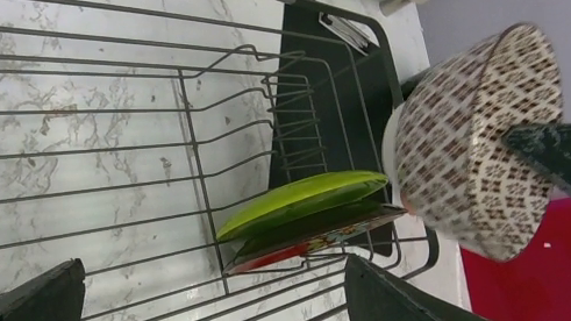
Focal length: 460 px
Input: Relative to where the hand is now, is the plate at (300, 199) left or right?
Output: Right
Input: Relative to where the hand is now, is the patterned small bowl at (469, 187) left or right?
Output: Right
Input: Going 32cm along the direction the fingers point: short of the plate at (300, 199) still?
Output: No
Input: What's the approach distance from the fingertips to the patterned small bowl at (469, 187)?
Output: 5.3cm
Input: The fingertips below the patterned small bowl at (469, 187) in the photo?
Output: Yes
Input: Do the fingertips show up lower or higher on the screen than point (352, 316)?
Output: Higher
